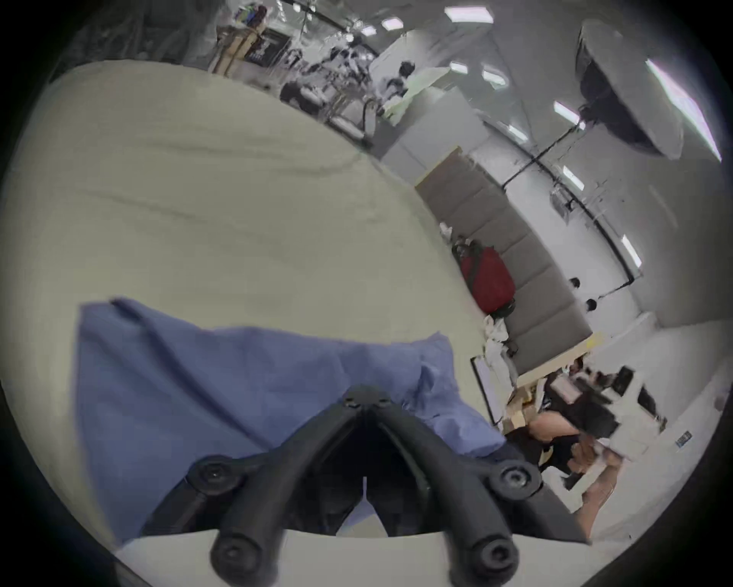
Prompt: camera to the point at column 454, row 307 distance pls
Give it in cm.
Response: 52.4 cm.

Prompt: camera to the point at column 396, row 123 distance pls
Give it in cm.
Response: 268.0 cm.

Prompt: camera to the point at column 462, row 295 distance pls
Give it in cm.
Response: 63.3 cm.

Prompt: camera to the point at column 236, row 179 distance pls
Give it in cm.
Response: 22.3 cm.

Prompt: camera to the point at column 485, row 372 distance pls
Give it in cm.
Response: 44.1 cm.

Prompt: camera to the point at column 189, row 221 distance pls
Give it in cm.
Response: 15.4 cm.

